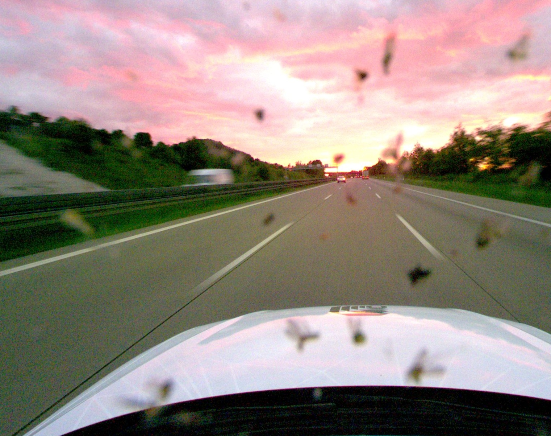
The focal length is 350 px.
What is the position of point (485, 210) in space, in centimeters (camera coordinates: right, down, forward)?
(863, -22, 1305)

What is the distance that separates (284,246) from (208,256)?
156cm

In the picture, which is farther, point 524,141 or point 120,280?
point 524,141

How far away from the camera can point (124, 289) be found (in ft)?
18.7

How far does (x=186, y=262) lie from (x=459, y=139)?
51361mm

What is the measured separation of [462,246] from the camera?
22.7ft

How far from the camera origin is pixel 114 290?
18.5ft

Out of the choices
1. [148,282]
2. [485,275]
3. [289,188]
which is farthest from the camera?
[289,188]

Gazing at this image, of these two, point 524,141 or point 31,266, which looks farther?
point 524,141

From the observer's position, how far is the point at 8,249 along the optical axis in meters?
9.15

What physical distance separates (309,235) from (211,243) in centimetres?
232

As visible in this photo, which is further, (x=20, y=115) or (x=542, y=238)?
(x=20, y=115)

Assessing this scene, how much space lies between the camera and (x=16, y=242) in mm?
9337

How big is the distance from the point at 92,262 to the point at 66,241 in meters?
2.96

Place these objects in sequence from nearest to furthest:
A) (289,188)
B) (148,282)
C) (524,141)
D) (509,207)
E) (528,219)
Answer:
(148,282), (528,219), (509,207), (524,141), (289,188)

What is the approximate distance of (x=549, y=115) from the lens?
19.4m

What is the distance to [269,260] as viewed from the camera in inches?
267

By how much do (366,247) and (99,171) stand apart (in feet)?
197

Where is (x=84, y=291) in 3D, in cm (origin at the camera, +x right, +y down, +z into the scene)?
(-249, 94, 567)

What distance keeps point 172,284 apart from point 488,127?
2041 inches

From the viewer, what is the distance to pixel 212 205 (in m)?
19.2

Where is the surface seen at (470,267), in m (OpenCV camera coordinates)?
(3.13, 0.82, 5.26)

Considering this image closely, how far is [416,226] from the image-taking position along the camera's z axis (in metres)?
9.95
